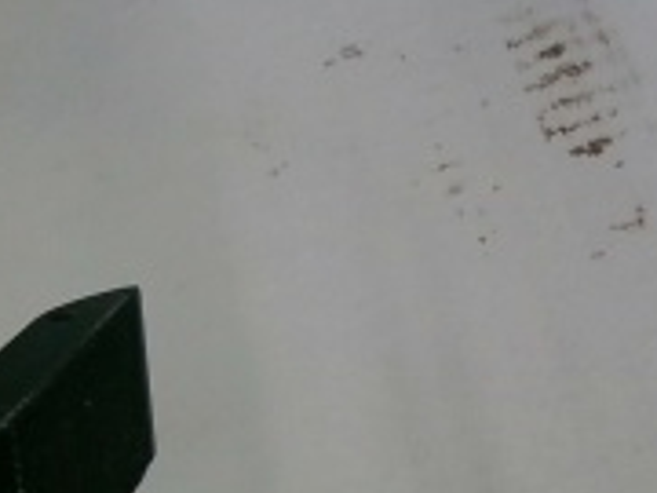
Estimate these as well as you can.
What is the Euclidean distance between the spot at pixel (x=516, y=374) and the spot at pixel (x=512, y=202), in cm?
6.4 cm
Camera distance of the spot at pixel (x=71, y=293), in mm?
295 mm
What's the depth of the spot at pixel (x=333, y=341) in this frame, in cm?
27.4 cm
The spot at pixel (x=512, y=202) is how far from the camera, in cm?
28.7 cm
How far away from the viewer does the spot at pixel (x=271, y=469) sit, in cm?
25.9 cm
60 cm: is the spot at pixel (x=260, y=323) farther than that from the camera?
nope
